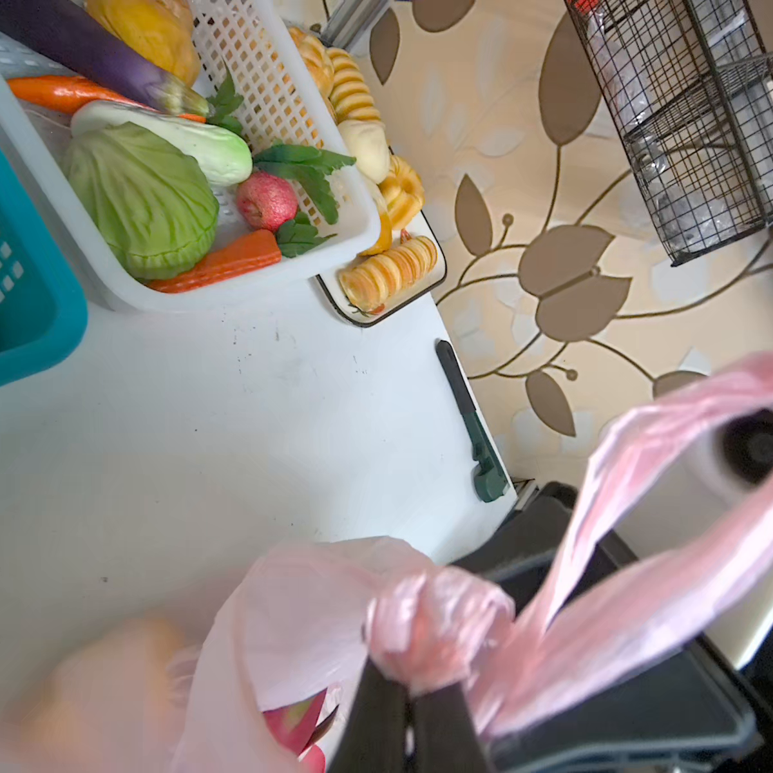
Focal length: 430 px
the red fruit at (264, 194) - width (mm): 53
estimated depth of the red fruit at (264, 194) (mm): 398
